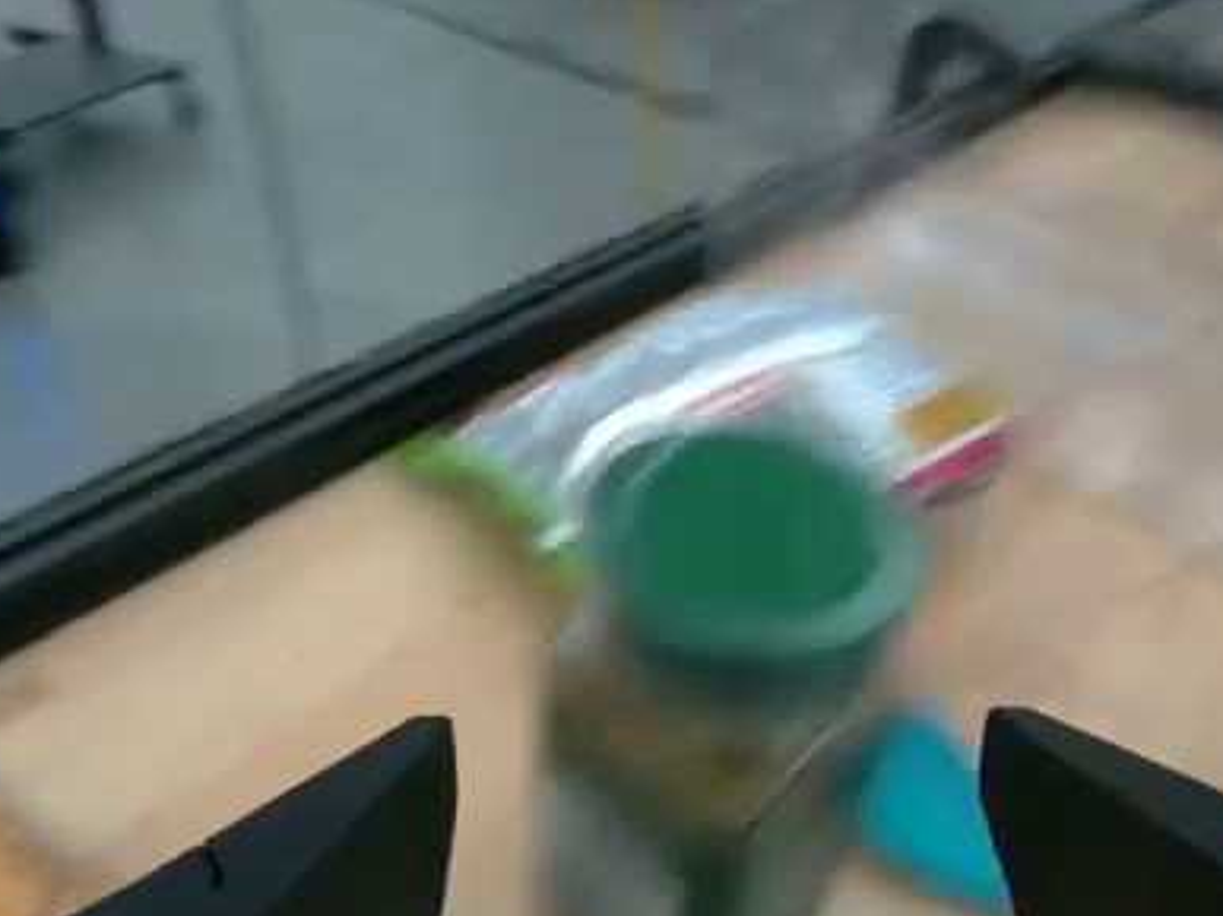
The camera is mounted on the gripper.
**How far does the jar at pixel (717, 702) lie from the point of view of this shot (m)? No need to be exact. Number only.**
0.13

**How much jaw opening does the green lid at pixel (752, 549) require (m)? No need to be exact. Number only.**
0.04

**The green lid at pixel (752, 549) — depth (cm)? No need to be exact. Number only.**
13

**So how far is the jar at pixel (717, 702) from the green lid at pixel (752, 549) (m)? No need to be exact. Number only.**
0.02

